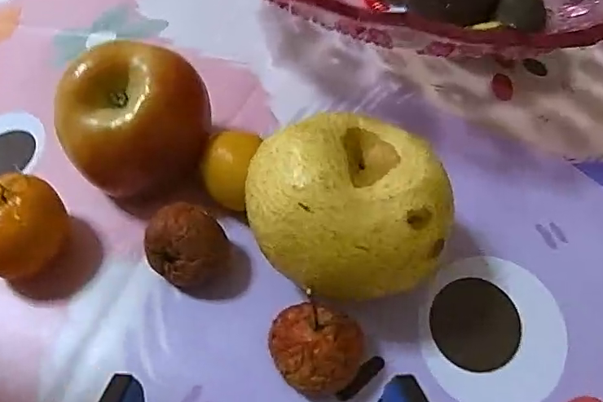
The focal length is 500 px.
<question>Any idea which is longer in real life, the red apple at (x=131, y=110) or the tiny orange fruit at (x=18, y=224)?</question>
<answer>red apple</answer>
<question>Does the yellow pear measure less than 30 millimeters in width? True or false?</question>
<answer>false</answer>
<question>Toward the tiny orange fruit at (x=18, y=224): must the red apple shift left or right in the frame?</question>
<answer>left</answer>
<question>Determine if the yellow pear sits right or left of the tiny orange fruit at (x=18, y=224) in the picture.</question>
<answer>right</answer>
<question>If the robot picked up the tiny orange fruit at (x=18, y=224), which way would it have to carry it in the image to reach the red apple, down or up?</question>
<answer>up</answer>
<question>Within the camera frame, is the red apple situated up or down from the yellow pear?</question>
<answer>up</answer>
